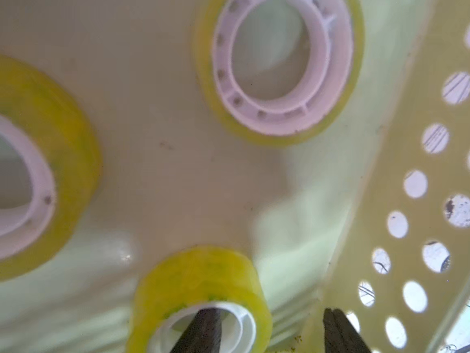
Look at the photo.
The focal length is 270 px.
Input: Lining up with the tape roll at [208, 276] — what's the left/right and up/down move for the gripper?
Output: Left: 2.2 cm; up: 1.9 cm.
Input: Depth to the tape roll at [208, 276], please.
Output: 8.8 cm.
